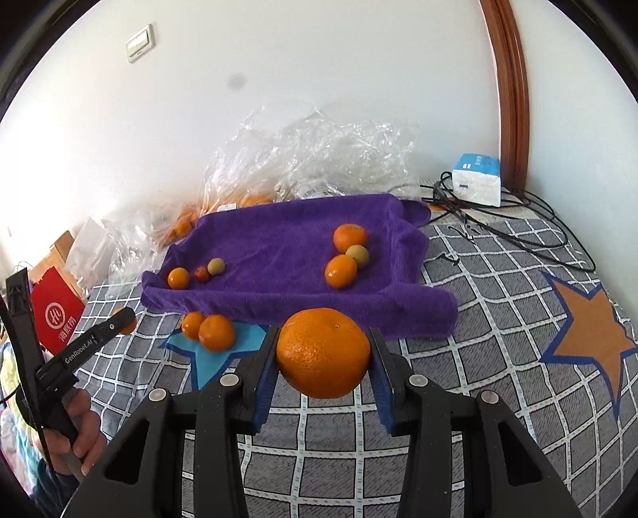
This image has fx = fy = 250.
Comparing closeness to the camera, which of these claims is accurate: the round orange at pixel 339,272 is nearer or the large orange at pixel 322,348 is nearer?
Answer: the large orange is nearer
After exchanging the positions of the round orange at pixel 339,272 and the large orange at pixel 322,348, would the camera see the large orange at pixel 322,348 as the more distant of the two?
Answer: yes
